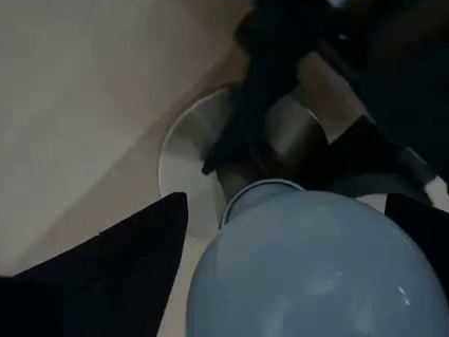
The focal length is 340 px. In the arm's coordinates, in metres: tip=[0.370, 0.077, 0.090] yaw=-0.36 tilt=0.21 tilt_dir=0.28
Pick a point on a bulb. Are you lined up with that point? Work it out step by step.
Bulb: pixel (318, 264)
Spot straight below the gripper: (283, 206)
Gap right in the image ≈ -0.004 m
Gap up in the image ≈ 0.006 m (as if seen from straight overhead; perspective puts the point's pixel below the landing spot)
Image right, in the arm's axes = (cos(yaw), sin(yaw)) = (cos(-0.36), sin(-0.36)) = (0.936, -0.352)
Image up, in the arm's axes = (-sin(yaw), cos(yaw)) = (0.352, 0.936)
Move = gap right · image right + gap up · image up = -0.004 · (0.936, -0.352) + 0.006 · (0.352, 0.936) = (-0.002, 0.007) m
Target = tip + move = (0.370, 0.077) + (-0.002, 0.007) = (0.368, 0.084) m
Length of the move = √((-0.002)² + 0.007²) = 0.007 m
Lined up (within 0.02 m)? 0.007 < 0.02, so yes
